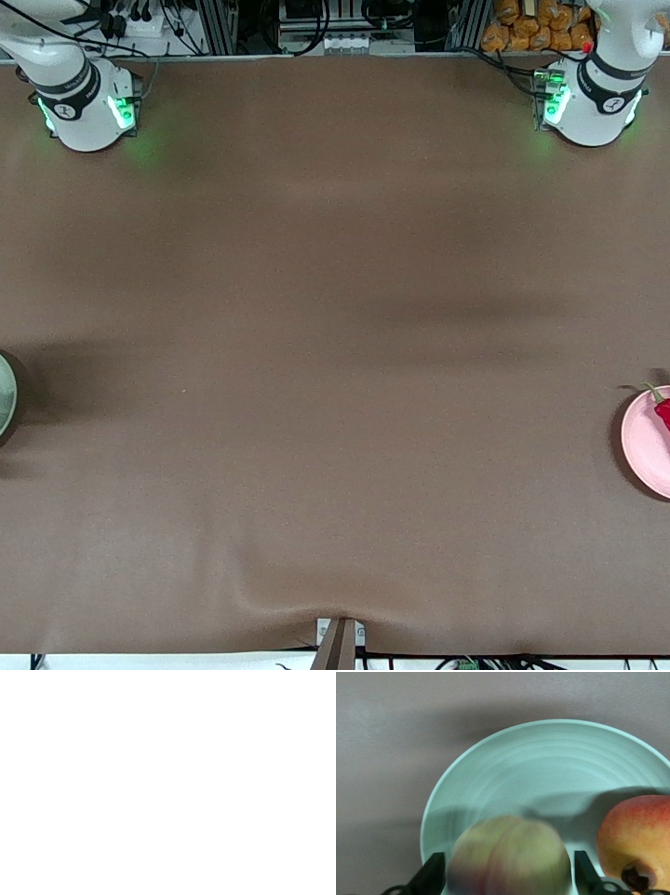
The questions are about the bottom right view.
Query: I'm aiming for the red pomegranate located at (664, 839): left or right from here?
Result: From what I can see, right.
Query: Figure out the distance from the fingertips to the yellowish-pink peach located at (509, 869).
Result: 53 mm in a straight line.
